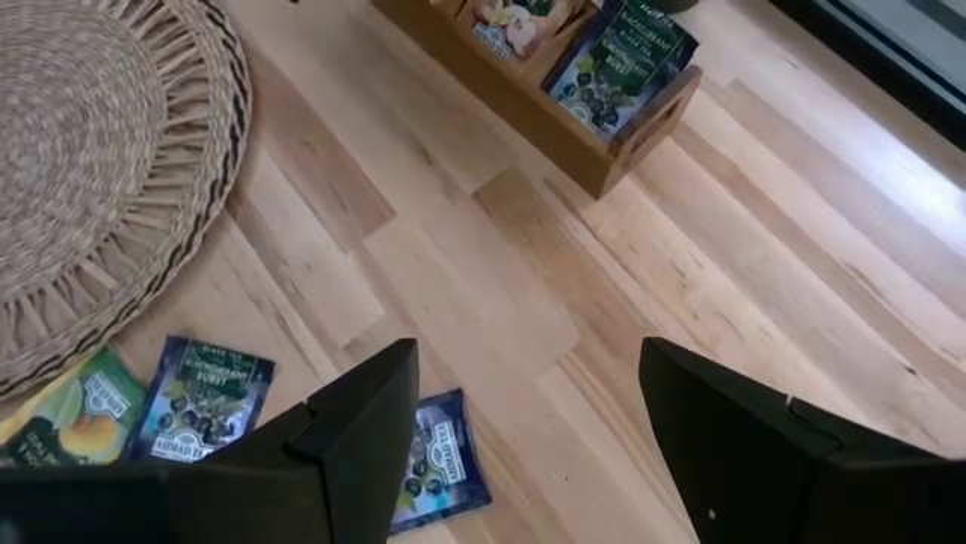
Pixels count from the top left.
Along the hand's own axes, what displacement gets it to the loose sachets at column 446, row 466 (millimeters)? Estimate: 37 mm left, 136 mm down and 117 mm forward.
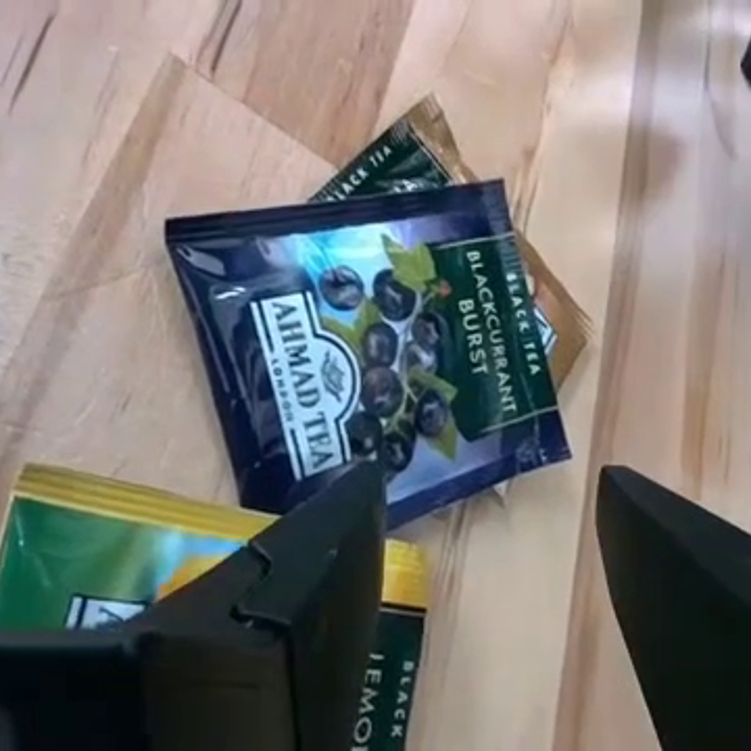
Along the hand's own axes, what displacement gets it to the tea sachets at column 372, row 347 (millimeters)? Estimate: 24 mm left, 17 mm up and 29 mm forward.
